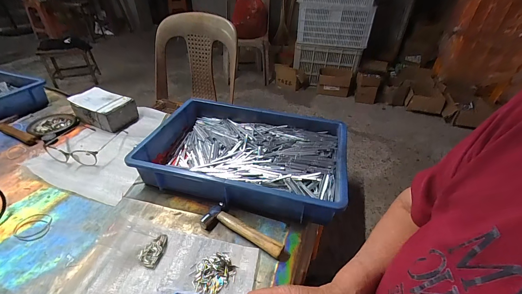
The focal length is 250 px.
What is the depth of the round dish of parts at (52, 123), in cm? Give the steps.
Edge pixels: (26, 128), (77, 122)
Actual span ≈ 14.6 cm
Span in pixels = √((77 - 26)² + (128 - 122)²) = 51 px
Depth = focal length · actual span / span in pixels = 250 · 14.6 / 51 = 71.6 cm
